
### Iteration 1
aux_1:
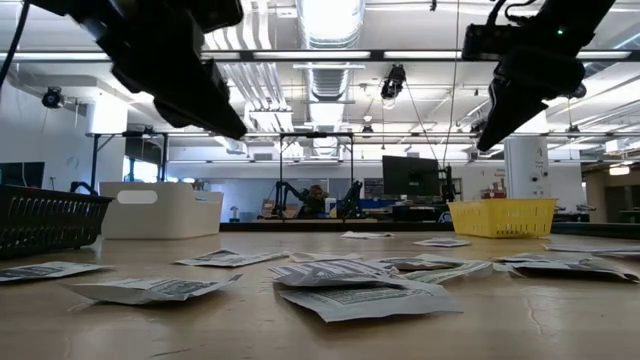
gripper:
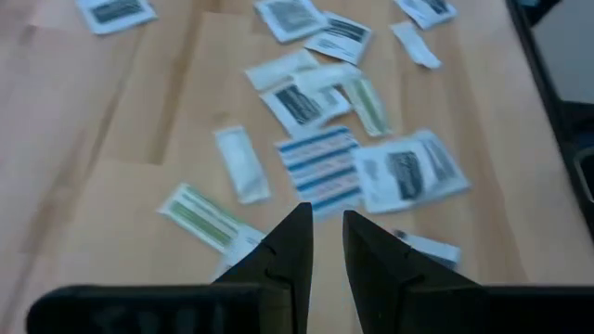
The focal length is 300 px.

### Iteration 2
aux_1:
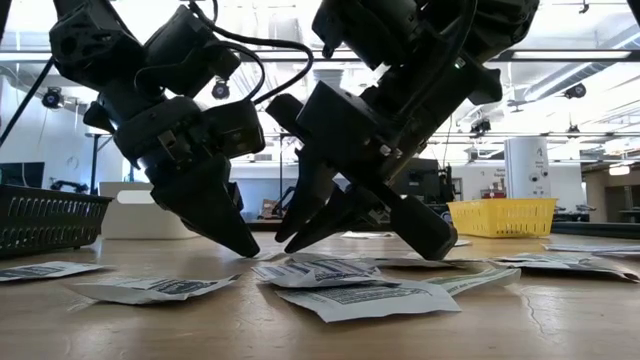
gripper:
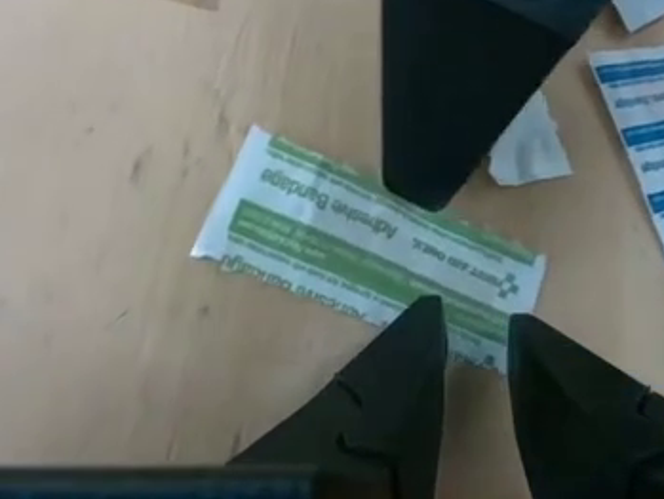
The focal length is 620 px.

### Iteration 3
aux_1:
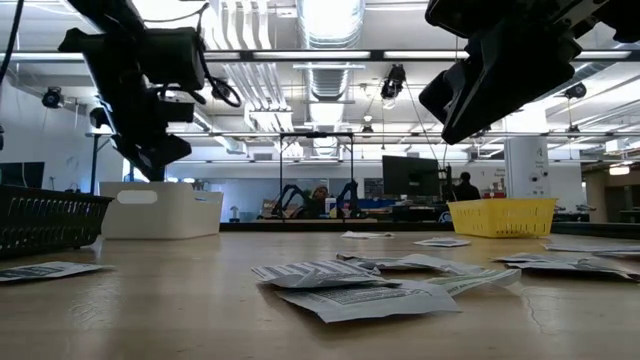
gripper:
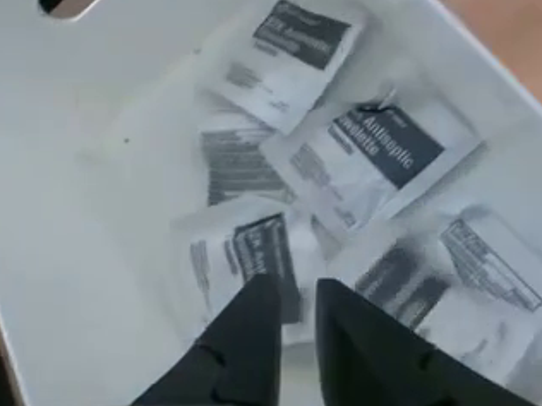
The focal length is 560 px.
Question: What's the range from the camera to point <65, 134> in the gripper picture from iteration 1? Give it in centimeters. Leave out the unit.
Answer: 20.4

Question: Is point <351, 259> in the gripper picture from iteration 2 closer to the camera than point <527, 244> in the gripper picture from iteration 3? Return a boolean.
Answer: true

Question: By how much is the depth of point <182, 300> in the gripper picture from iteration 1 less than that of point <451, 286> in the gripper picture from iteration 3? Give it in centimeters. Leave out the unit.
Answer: 13.1

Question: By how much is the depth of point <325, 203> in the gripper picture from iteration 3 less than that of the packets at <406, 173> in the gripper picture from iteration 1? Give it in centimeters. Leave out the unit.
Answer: 3.9

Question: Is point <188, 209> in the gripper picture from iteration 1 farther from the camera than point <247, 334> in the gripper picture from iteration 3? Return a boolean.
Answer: true

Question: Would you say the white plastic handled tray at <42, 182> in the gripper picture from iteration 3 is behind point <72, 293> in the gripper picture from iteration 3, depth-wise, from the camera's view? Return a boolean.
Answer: true

